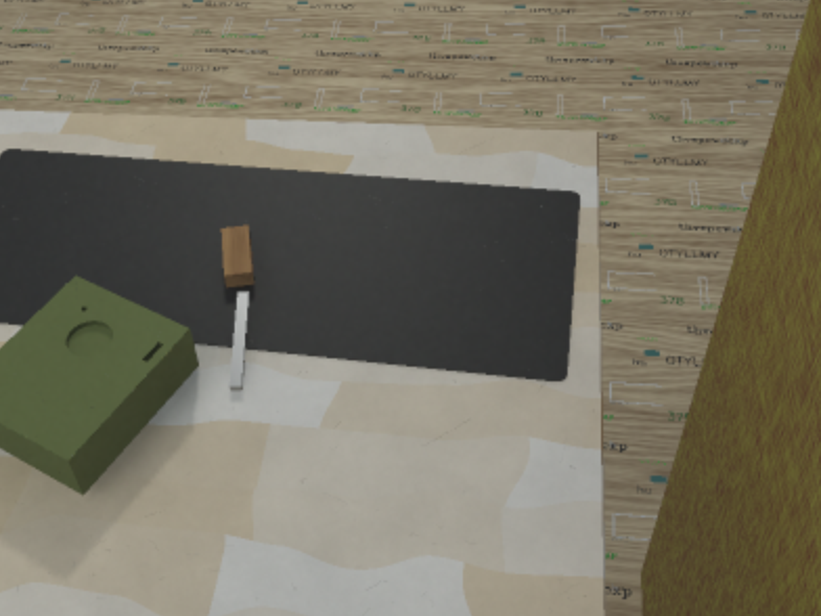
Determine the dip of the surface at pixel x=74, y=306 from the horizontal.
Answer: About 1 degree
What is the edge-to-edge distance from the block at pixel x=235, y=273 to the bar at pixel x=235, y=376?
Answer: About 0.013m
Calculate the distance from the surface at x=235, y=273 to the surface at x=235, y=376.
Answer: About 0.114m
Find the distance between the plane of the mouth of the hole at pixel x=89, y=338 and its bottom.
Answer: About 0.006m
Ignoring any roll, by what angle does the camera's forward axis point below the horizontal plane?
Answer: About 48 degrees
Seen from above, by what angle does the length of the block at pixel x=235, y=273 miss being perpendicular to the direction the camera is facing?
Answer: About 81 degrees
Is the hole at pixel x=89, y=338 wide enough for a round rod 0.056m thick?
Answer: No
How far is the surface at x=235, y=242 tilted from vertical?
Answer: About 90 degrees
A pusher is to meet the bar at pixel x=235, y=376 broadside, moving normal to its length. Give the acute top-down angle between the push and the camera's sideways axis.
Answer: About 1 degree
